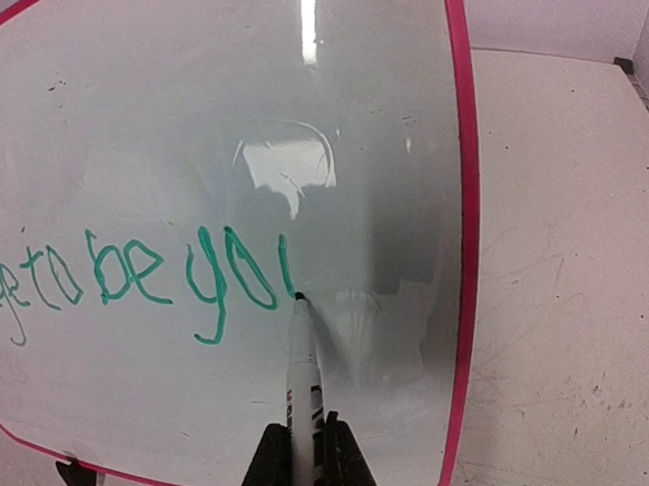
Work out whether the surface at (462,323) or the surface at (529,419) is the more distant one.
My answer is the surface at (529,419).

What's the distance from my viewpoint to the surface at (17,358) (centimeters)?
I'd estimate 17.7 centimeters.

closer one? the surface at (35,139) / the surface at (391,53)
the surface at (391,53)

Can you tell if the surface at (534,128) is more than 60 centimeters away from the camera? True or false?
False

How far apart, point to point, are the surface at (391,53) and the surface at (17,358) (centimeters)?
25.6 centimeters or so.

I'd like the distance from the camera to the surface at (532,425). Answer in centimeters.
Close to 20.7 centimeters.

